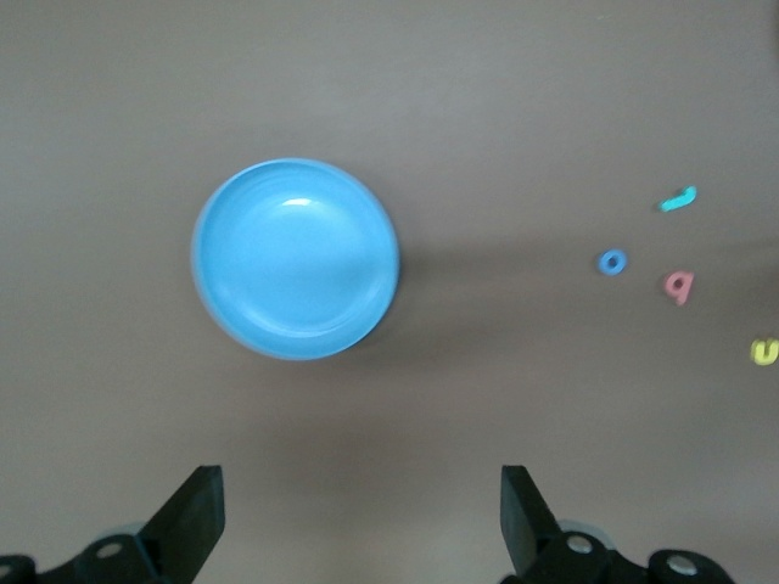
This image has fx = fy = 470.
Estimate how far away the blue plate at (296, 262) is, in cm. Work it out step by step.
True size: about 20.1 cm
Edge pixels: (192, 258), (398, 258)
Apparent size = 398 - 192 = 206 px
Depth = focal length * true size / apparent size = 470 * 20.1 / 206 = 45.9 cm
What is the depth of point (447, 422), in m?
0.526
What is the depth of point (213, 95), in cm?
44.4
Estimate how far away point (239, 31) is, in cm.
42.9
